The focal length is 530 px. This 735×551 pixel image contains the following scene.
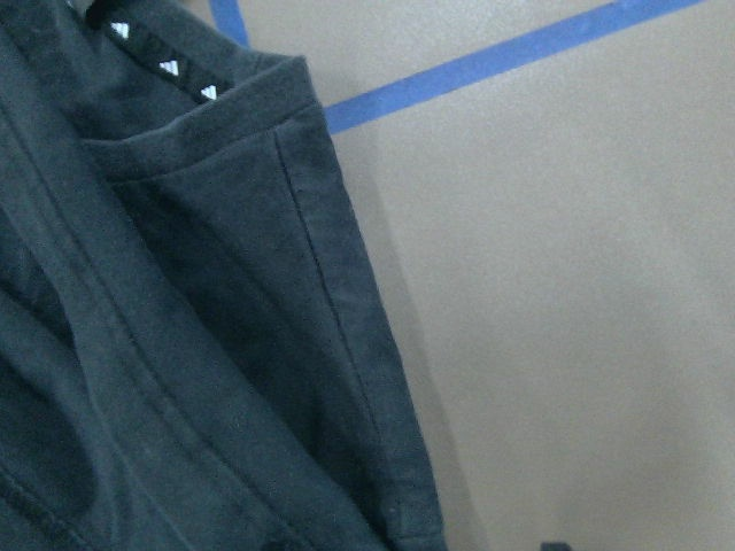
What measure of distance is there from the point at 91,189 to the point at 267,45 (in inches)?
2.99

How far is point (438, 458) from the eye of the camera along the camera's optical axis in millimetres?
157

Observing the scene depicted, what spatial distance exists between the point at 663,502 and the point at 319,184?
0.134 m

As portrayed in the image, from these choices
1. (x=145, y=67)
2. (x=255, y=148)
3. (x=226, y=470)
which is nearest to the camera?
(x=226, y=470)

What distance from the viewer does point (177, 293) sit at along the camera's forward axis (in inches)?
6.32

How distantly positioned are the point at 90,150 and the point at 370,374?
0.116 meters

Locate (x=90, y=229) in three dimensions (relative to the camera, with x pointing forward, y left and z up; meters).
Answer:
(0.158, 0.083, 0.013)

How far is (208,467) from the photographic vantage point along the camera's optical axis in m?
0.142

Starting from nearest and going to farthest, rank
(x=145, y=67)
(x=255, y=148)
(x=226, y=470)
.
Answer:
(x=226, y=470) → (x=255, y=148) → (x=145, y=67)

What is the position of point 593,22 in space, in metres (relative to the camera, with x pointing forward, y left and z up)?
(0.169, -0.071, 0.080)

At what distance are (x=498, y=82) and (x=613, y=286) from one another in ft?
0.241

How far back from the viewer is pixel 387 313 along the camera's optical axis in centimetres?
16.4

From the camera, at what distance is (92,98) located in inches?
7.19

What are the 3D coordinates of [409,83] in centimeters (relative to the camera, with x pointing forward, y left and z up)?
(17.4, -1.3, 6.3)

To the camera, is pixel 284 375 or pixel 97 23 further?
pixel 97 23

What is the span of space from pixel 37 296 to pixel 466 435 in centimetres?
14.5

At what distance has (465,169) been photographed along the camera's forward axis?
0.550ft

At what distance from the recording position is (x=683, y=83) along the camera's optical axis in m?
0.162

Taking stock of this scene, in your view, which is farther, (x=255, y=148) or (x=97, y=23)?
(x=97, y=23)

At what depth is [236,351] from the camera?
163 mm

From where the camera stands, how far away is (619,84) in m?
0.165

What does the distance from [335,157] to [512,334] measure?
7.6 cm
